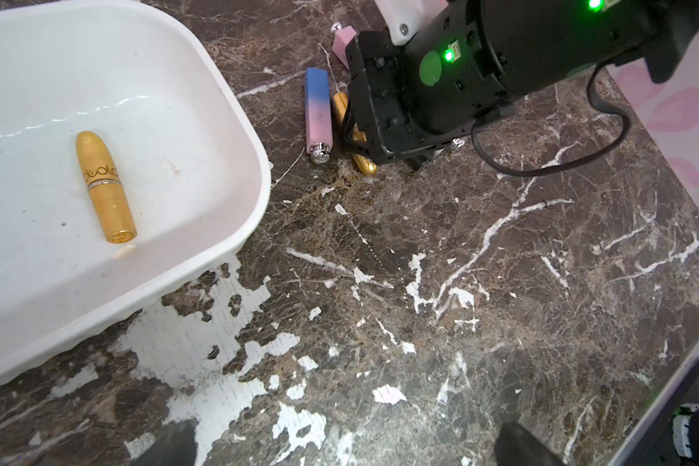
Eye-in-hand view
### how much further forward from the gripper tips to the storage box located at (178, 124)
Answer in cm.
around 20.0 cm

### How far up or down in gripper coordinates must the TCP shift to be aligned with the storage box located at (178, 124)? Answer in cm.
up 6.4 cm

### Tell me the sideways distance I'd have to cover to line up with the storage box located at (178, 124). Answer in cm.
left 13.1 cm

